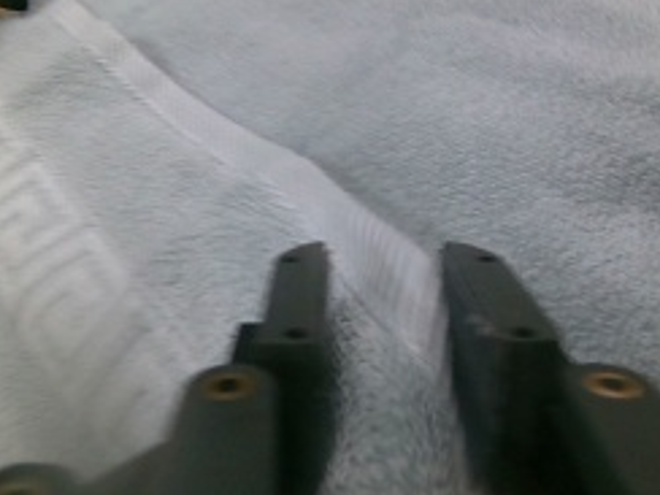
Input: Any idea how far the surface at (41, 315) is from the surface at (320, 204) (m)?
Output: 0.090 m
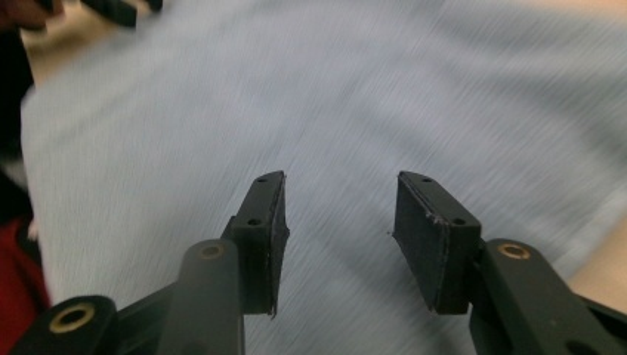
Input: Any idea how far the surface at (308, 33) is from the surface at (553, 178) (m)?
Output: 0.171 m
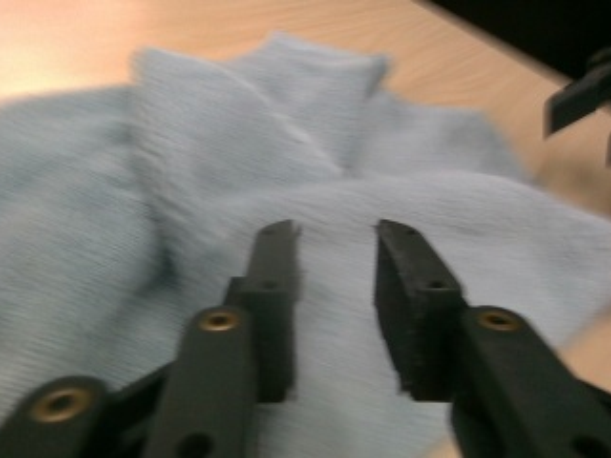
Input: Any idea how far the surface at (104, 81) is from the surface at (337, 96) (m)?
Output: 0.158 m
